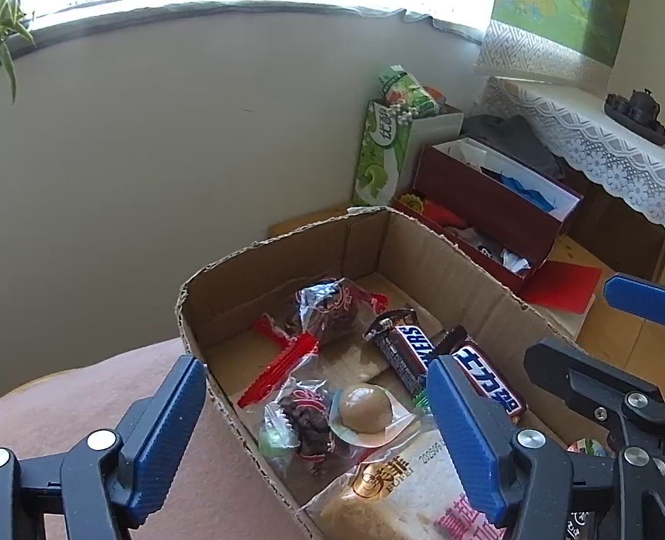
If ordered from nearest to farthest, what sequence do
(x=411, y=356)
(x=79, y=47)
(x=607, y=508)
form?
(x=607, y=508) < (x=411, y=356) < (x=79, y=47)

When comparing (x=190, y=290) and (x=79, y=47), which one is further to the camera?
(x=79, y=47)

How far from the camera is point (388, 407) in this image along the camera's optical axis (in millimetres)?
182

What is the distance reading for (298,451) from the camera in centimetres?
17.4

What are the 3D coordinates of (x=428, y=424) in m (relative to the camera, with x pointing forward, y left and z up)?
(0.168, -0.045, -0.072)

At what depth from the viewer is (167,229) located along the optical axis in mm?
622

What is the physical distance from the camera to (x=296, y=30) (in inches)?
21.67

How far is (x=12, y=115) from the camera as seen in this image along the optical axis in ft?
1.137

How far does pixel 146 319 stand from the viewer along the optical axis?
69.9 cm

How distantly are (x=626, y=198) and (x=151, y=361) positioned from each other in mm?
1015

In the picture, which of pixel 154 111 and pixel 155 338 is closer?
pixel 154 111

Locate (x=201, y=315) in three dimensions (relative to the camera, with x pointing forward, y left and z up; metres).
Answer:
(0.227, 0.080, -0.028)

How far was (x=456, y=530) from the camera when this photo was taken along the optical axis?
0.119m

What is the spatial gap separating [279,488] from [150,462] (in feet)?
0.247

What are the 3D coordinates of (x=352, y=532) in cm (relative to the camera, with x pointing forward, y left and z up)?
(12.5, -0.9, -10.1)

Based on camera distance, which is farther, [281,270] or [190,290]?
[281,270]

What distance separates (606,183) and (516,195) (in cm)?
41.4

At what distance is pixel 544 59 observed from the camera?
100.4cm

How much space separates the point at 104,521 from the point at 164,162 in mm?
585

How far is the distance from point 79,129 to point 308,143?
0.417 m

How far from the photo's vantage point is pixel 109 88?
424mm

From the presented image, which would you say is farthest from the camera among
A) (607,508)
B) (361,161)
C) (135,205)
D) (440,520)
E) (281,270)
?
(361,161)

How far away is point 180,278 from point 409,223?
0.551m
